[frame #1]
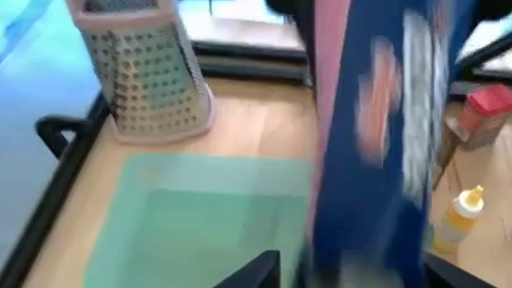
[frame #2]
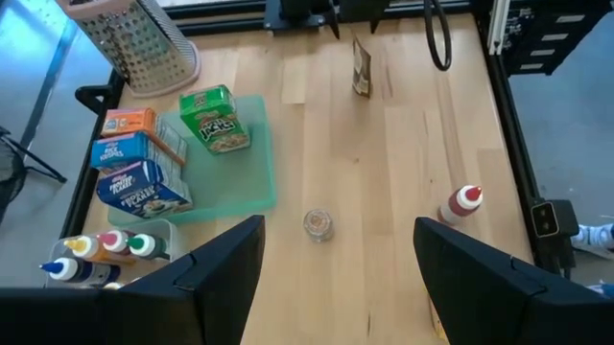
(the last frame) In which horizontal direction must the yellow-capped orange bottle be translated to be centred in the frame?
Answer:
right
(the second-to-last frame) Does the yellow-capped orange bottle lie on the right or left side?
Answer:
right
